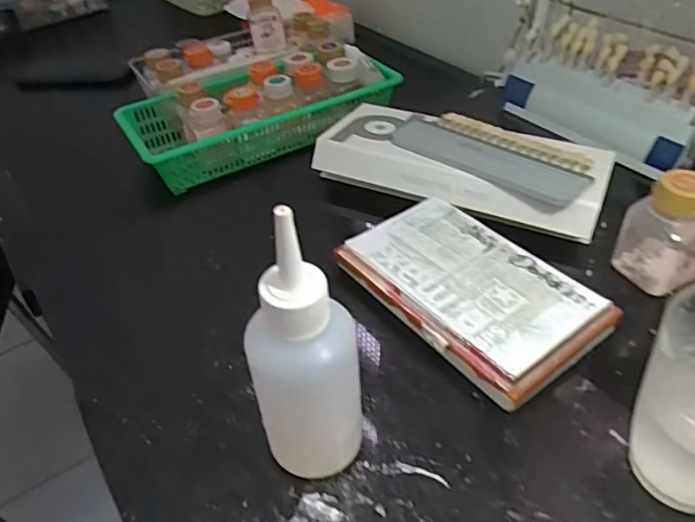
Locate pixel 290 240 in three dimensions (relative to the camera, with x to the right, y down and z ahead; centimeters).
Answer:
(-2.1, -0.7, 20.5)

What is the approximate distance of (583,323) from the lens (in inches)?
12.62

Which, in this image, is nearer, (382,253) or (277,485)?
(277,485)

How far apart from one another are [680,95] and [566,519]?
344mm

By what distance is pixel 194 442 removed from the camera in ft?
0.984

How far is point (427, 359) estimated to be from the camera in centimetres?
33.1

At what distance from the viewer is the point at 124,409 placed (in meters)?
0.318

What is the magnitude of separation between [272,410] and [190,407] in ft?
0.278

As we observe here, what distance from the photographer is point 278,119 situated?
610 millimetres

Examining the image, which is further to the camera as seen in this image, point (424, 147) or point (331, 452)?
point (424, 147)

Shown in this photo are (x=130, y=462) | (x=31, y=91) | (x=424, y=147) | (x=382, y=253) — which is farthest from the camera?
(x=31, y=91)

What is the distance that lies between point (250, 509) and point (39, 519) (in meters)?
0.976

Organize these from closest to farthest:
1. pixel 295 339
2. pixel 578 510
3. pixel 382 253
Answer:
pixel 295 339 → pixel 578 510 → pixel 382 253

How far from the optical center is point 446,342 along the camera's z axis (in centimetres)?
32.3

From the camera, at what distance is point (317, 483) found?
0.277 metres

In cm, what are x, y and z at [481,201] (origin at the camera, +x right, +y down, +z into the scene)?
(9.7, -4.3, 41.0)

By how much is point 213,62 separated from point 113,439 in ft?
1.699

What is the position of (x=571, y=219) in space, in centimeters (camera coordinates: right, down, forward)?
(15.1, -2.8, 38.5)

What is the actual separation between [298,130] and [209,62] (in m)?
0.148

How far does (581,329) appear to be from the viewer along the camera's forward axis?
320mm

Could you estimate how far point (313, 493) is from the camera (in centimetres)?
27.4

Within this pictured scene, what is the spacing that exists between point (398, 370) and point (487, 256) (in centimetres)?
9.8
